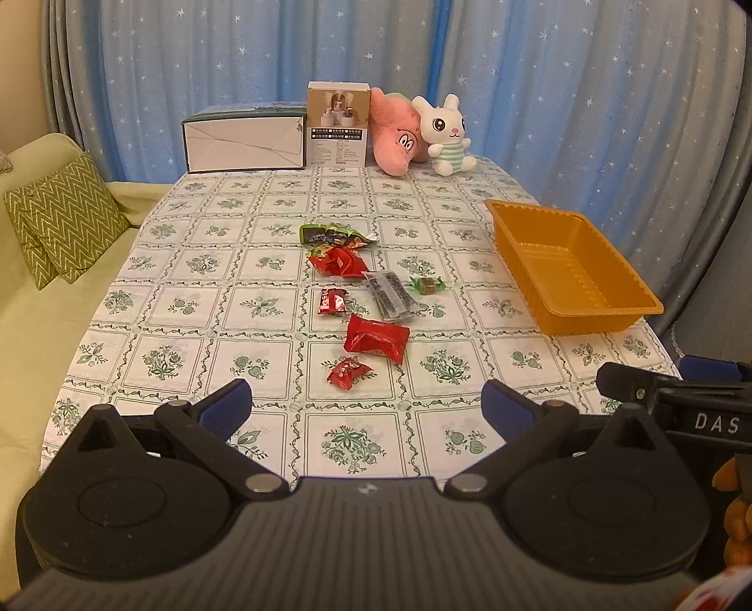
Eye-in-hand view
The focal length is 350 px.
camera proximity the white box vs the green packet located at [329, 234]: green packet
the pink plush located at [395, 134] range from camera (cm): 72
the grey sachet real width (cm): 4
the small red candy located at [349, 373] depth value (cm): 33
